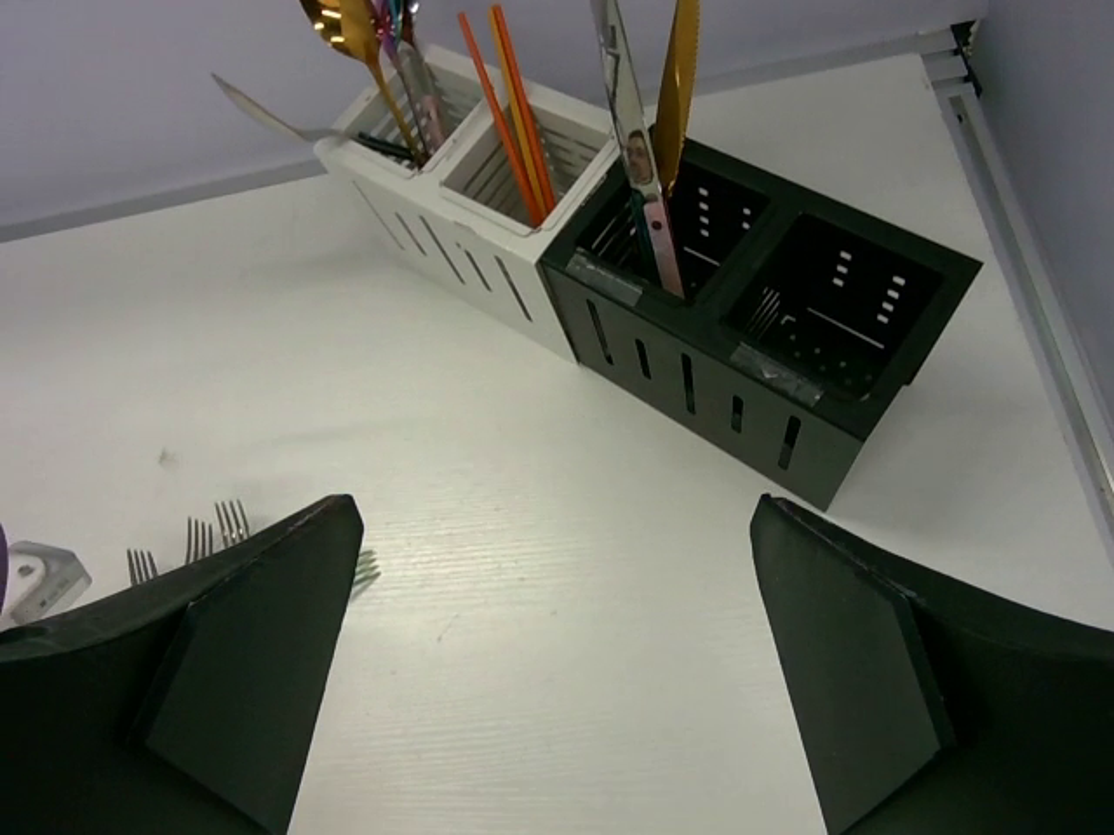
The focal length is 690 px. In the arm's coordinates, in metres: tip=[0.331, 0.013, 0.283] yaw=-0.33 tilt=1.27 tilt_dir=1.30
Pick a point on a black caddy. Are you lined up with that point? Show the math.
Black caddy: pixel (749, 366)
Going straight down, the gripper lands at: (655, 639)
Error right in the picture ≈ 0.060 m
Error up in the picture ≈ 0.108 m
Picture right, in the arm's axes = (cos(yaw), sin(yaw)) = (cos(-0.33), sin(-0.33)) = (0.946, -0.324)
Picture up, in the arm's axes = (-sin(yaw), cos(yaw)) = (0.324, 0.946)
Move = error right × picture right + error up × picture up = 0.060 × (0.946, -0.324) + 0.108 × (0.324, 0.946) = (0.092, 0.083) m
Target = tip + move = (0.331, 0.013) + (0.092, 0.083) = (0.423, 0.096) m
Distance to move = √(0.092² + 0.083²) = 0.124 m
Lined up (within 0.02 m)? 0.124 ≥ 0.02, so no
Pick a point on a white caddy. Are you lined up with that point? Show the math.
White caddy: pixel (472, 228)
Going straight down, the gripper lands at: (655, 639)
Error right in the picture ≈ -0.080 m
Error up in the picture ≈ 0.211 m
Picture right, in the arm's axes = (cos(yaw), sin(yaw)) = (cos(-0.33), sin(-0.33)) = (0.946, -0.324)
Picture up, in the arm's axes = (-sin(yaw), cos(yaw)) = (0.324, 0.946)
Move = error right × picture right + error up × picture up = -0.080 × (0.946, -0.324) + 0.211 × (0.324, 0.946) = (-0.007, 0.226) m
Target = tip + move = (0.331, 0.013) + (-0.007, 0.226) = (0.324, 0.239) m
Distance to move = √((-0.007)² + 0.226²) = 0.226 m
Lined up (within 0.02 m)? 0.226 ≥ 0.02, so no
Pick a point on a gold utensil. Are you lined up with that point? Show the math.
Gold utensil: pixel (677, 72)
Going straight down, the gripper lands at: (655, 639)
Error right in the picture ≈ 0.041 m
Error up in the picture ≈ 0.258 m
Picture right, in the arm's axes = (cos(yaw), sin(yaw)) = (cos(-0.33), sin(-0.33)) = (0.946, -0.324)
Picture up, in the arm's axes = (-sin(yaw), cos(yaw)) = (0.324, 0.946)
Move = error right × picture right + error up × picture up = 0.041 × (0.946, -0.324) + 0.258 × (0.324, 0.946) = (0.122, 0.231) m
Target = tip + move = (0.331, 0.013) + (0.122, 0.231) = (0.453, 0.244) m
Distance to move = √(0.122² + 0.231²) = 0.261 m
Lined up (within 0.02 m)? 0.261 ≥ 0.02, so no
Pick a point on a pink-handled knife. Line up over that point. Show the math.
Pink-handled knife: pixel (636, 157)
Going straight down, the gripper lands at: (655, 639)
Error right in the picture ≈ 0.016 m (measured parallel to the ground, though from here the point appears left of the landing spot)
Error up in the picture ≈ 0.229 m
Picture right, in the arm's axes = (cos(yaw), sin(yaw)) = (cos(-0.33), sin(-0.33)) = (0.946, -0.324)
Picture up, in the arm's axes = (-sin(yaw), cos(yaw)) = (0.324, 0.946)
Move = error right × picture right + error up × picture up = 0.016 × (0.946, -0.324) + 0.229 × (0.324, 0.946) = (0.089, 0.211) m
Target = tip + move = (0.331, 0.013) + (0.089, 0.211) = (0.420, 0.224) m
Distance to move = √(0.089² + 0.211²) = 0.229 m
Already lined up (within 0.02 m)? 0.229 ≥ 0.02, so no
